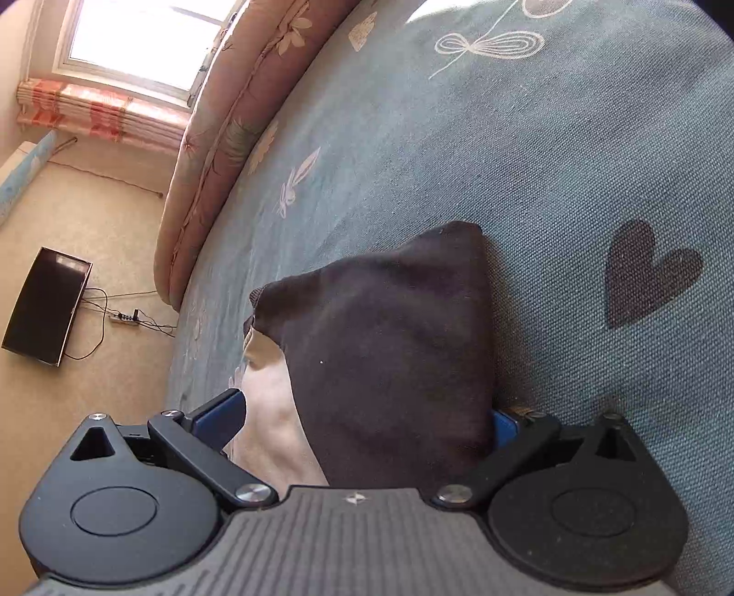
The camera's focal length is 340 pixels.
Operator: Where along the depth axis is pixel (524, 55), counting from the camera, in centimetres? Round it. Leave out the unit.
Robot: 14
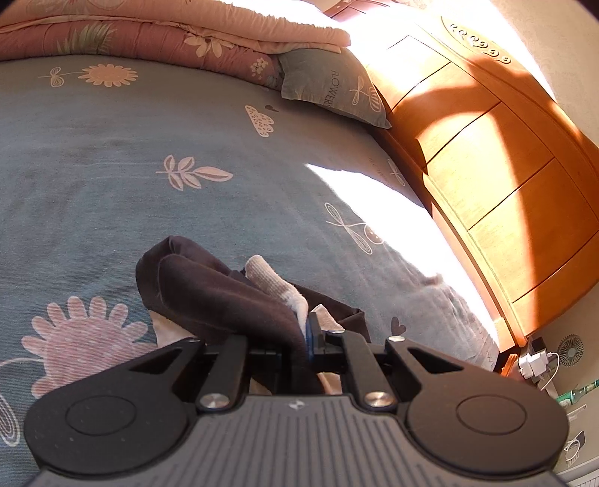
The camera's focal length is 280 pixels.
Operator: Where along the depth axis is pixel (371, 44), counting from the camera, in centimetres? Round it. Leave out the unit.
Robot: 95
